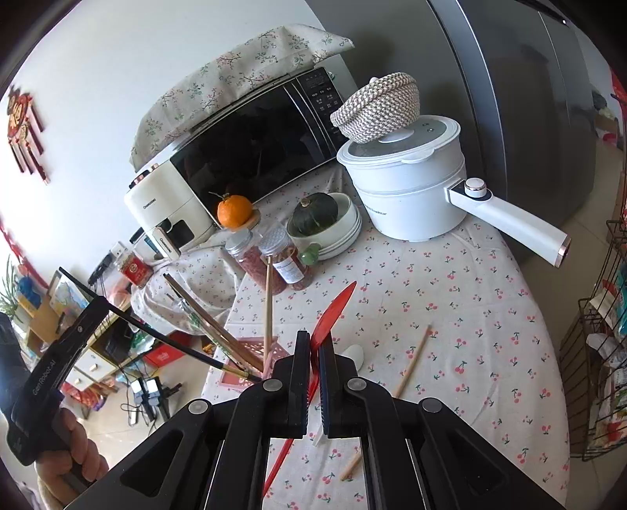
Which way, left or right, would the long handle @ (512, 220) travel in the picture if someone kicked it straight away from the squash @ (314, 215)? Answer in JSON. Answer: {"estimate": "right"}
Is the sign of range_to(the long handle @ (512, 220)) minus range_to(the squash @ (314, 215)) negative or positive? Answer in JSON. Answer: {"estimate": "negative"}
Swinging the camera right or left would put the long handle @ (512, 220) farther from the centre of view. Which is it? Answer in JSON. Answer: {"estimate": "left"}
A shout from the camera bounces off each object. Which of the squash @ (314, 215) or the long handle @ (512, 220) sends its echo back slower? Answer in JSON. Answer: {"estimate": "the squash"}
